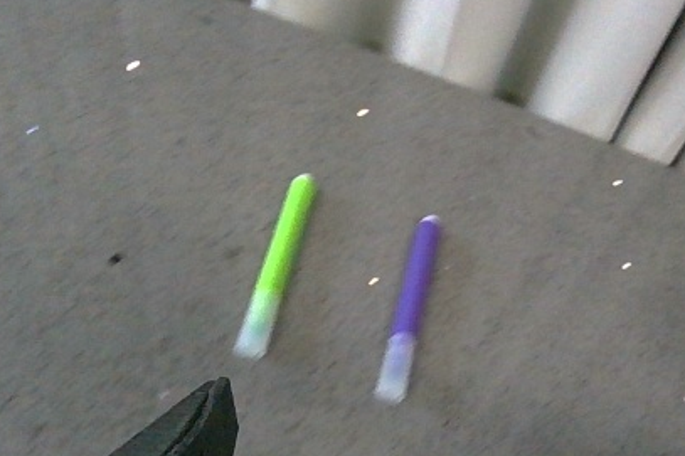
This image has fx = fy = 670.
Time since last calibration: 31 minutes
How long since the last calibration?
31 minutes

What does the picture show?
A green and a purple marker-like stick, each with a pale end, lie on a speckled grey surface near a white ridged object.

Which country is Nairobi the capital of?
Kenya

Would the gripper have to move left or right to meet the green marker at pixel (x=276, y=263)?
It's left for the green marker at pixel (x=276, y=263).

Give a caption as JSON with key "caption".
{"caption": "Two marker-like sticks on a grey surface"}

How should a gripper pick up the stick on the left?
Grip it across its middle

